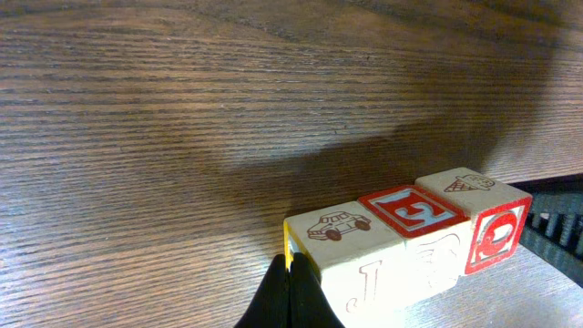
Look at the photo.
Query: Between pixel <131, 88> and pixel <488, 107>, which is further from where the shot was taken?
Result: pixel <488, 107>
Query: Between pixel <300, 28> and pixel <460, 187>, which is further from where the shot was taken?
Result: pixel <460, 187>
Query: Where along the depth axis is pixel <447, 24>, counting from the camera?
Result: 107 millimetres
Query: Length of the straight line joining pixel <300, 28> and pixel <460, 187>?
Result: 86 millimetres
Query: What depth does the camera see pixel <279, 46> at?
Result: 87 millimetres
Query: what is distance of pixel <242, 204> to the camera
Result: 101 millimetres
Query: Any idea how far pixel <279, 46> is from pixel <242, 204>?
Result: 52 millimetres
